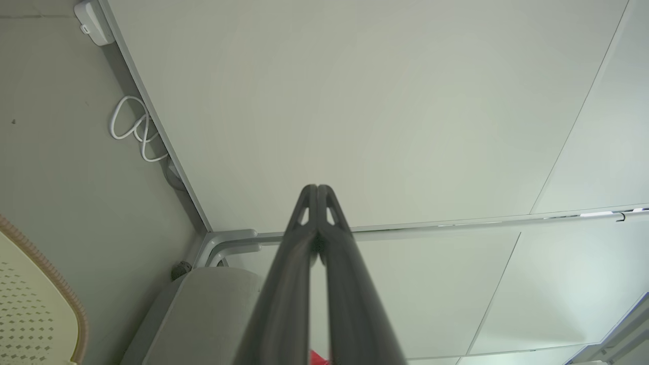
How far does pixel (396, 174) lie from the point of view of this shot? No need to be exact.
79 centimeters
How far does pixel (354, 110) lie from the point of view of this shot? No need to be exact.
68 centimeters
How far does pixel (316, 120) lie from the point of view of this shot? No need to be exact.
69 centimeters
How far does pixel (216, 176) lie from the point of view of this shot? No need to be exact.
80 centimeters
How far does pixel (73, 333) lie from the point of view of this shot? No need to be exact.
34 centimeters
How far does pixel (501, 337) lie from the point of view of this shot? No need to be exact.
139 centimeters
